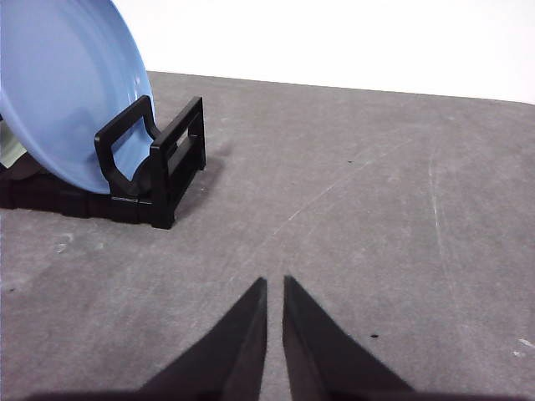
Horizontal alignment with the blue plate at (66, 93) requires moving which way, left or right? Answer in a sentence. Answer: Aligning the TCP with the blue plate at (66, 93) requires a shift to the left.
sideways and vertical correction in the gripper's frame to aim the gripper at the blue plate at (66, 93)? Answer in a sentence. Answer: In the end effector's frame, pointing the fingers straight at the blue plate at (66, 93) calls for a shift of 17.8 centimetres left and 4.0 centimetres up.
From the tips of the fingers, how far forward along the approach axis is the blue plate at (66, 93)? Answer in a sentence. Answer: The approach-axis offset between the TCP and the blue plate at (66, 93) is 23.2 centimetres.
